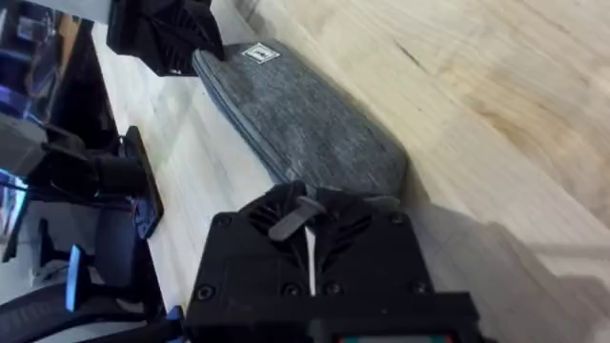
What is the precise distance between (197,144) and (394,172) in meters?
0.309

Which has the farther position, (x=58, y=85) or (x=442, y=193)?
(x=58, y=85)

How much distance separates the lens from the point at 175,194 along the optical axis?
1.621 ft

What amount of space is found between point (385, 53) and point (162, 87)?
1.343ft

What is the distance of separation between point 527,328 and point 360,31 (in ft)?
0.790

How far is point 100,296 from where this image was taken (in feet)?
4.834

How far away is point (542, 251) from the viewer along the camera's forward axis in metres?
0.193

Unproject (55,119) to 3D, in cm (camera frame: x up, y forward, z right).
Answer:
(18.5, 136.7, -99.5)

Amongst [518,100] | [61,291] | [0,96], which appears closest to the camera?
[518,100]

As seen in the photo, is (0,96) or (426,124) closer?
(426,124)

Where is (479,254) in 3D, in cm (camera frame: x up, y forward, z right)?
(-5.5, 21.5, 10.5)

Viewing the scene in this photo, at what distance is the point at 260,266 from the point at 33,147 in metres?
0.454

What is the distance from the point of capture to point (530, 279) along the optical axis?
0.196 m

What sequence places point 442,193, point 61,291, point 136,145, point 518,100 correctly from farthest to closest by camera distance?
point 61,291, point 136,145, point 442,193, point 518,100

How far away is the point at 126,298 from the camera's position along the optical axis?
154.8 cm

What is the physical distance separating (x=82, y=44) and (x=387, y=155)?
1.418 m

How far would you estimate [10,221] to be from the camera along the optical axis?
148.6 centimetres

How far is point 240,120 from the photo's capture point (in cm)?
25.3

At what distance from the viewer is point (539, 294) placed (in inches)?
7.57

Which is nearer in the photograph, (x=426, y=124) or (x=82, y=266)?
(x=426, y=124)

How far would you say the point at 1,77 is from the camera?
5.191 ft

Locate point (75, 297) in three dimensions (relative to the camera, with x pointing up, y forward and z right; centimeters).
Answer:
(-48.1, 127.3, -85.3)

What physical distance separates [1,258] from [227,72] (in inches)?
72.41
